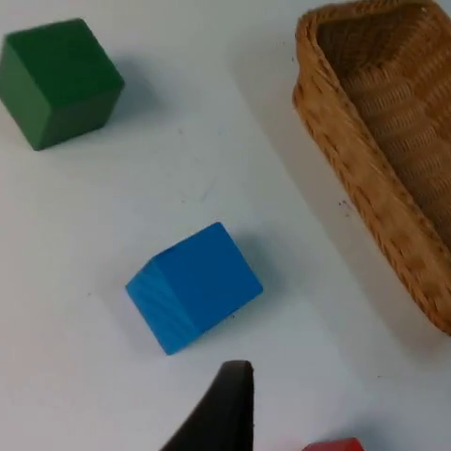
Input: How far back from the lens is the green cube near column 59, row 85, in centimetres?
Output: I'd say 32.9 centimetres.
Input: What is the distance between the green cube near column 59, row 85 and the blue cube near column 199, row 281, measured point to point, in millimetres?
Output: I get 137 millimetres.
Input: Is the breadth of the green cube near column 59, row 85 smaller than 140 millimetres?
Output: yes
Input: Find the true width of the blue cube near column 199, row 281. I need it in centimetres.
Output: The blue cube near column 199, row 281: about 4.9 centimetres.
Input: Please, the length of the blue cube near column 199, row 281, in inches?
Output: Looks like 2.7 inches.
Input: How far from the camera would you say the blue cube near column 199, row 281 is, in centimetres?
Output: Estimated at 31.8 centimetres.
